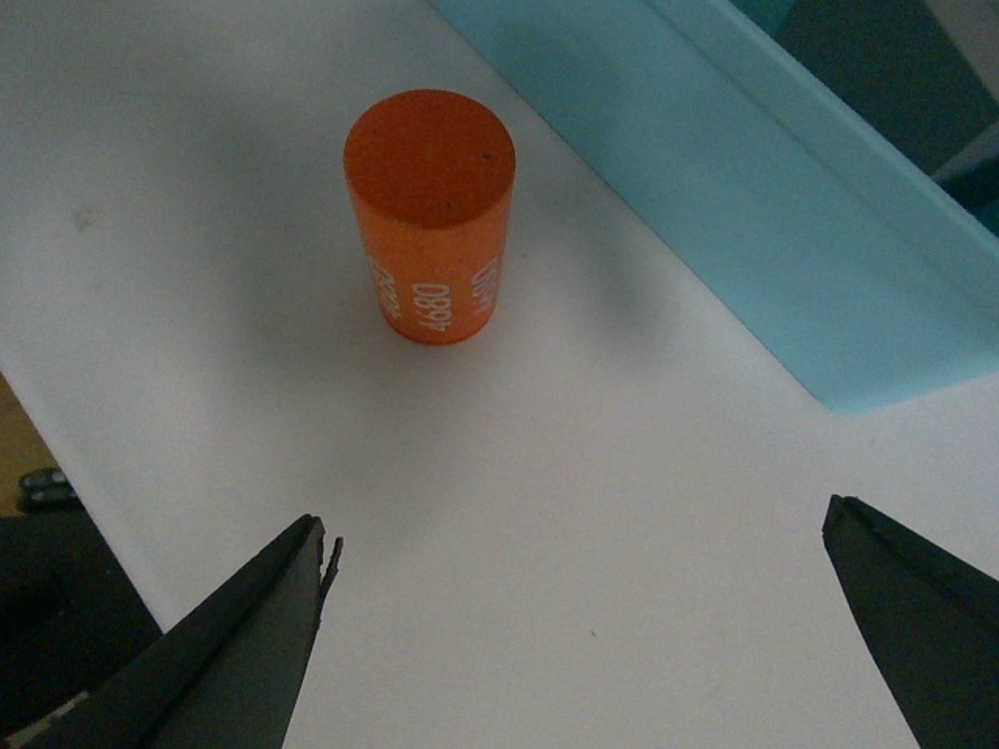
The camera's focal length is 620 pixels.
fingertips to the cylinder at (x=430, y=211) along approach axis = 0.089 m.
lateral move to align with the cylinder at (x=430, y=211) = Left by 0.027 m.
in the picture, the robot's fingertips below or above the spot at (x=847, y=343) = Below.
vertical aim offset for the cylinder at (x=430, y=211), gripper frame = Up by 0.027 m.
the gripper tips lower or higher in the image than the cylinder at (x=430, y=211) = Lower.
